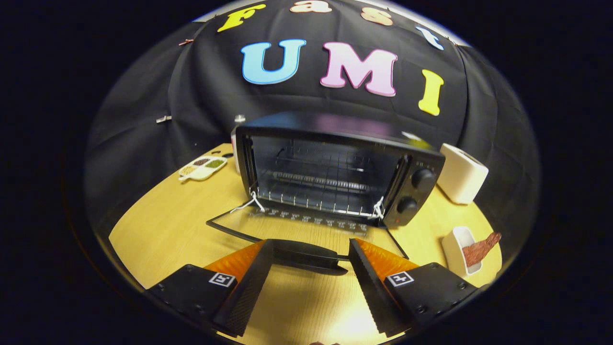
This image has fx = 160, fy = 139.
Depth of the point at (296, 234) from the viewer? 10 inches.
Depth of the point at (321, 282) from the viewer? 7 inches.
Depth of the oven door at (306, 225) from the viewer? 11 inches.
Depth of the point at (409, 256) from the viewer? 8 inches.
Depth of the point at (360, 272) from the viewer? 4 inches.
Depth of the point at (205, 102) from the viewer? 24 inches.
